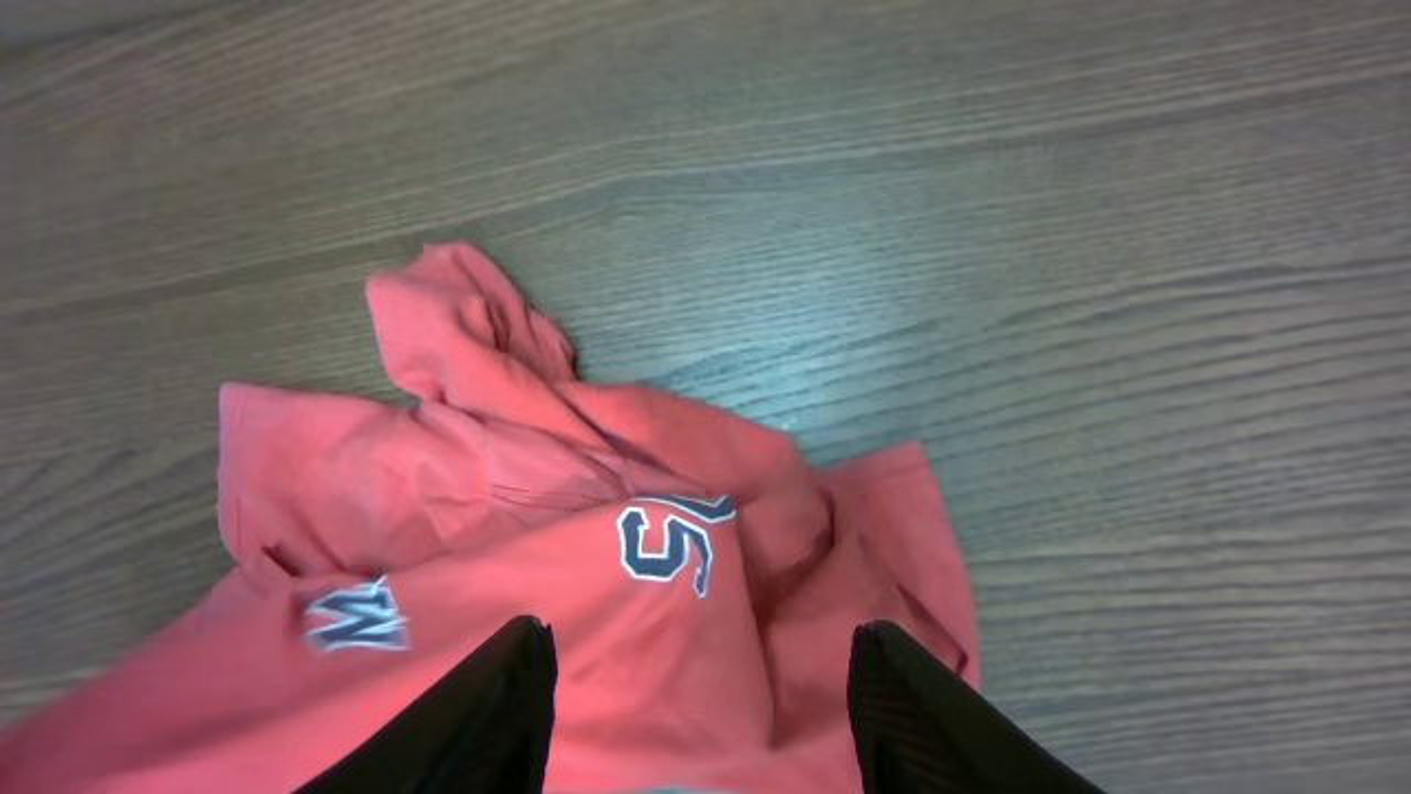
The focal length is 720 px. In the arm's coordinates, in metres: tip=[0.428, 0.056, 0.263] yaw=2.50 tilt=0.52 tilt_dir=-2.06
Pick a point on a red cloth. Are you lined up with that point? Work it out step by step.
Red cloth: pixel (468, 495)
Spot straight below the gripper: (746, 506)
Error right in the picture ≈ -0.139 m
Error up in the picture ≈ 0.006 m
Picture right, in the arm's axes = (cos(yaw), sin(yaw)) = (cos(2.50), sin(2.50)) = (-0.801, 0.598)
Picture up, in the arm's axes = (-sin(yaw), cos(yaw)) = (-0.598, -0.801)
Move = error right × picture right + error up × picture up = -0.139 × (-0.801, 0.598) + 0.006 × (-0.598, -0.801) = (0.108, -0.088) m
Goal = tip + move = (0.428, 0.056) + (0.108, -0.088) = (0.536, -0.032) m
Length of the move = √(0.108² + (-0.088)²) = 0.139 m
Lined up (within 0.02 m)? 0.139 ≥ 0.02, so no
